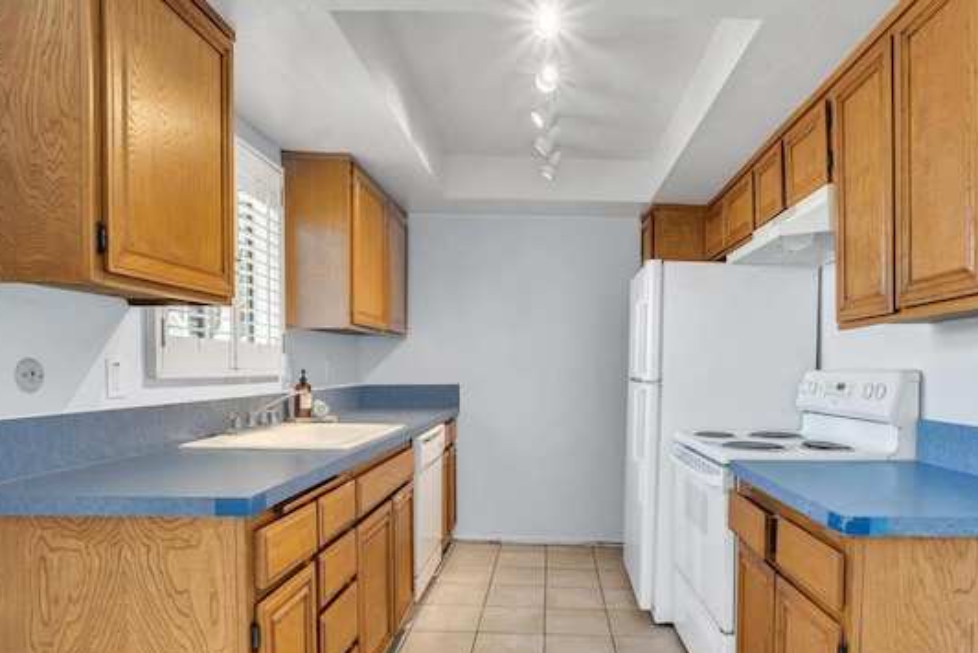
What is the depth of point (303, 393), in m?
2.82
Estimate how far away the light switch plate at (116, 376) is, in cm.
176.1
